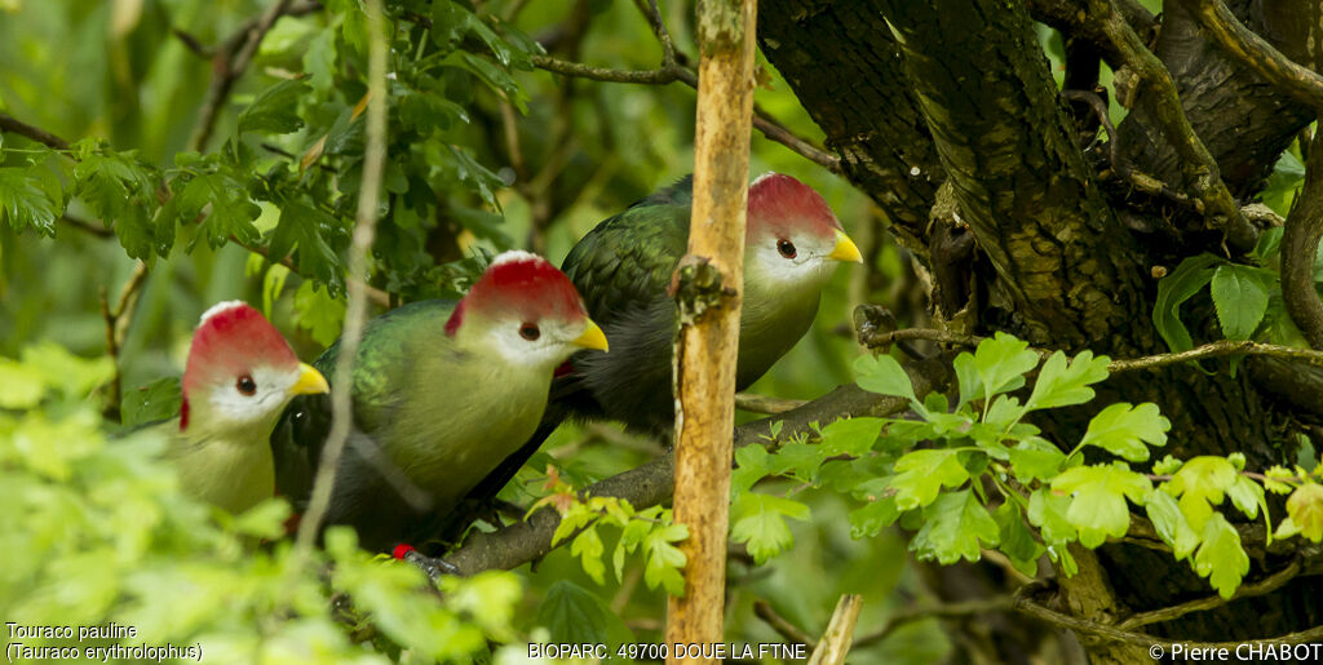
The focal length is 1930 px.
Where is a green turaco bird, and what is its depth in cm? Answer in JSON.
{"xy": [649, 311], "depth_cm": 114.9}
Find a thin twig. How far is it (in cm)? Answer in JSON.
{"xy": [690, 80], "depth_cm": 111.7}
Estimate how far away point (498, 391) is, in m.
1.025
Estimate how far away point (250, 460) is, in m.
0.964
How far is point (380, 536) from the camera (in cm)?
106.8
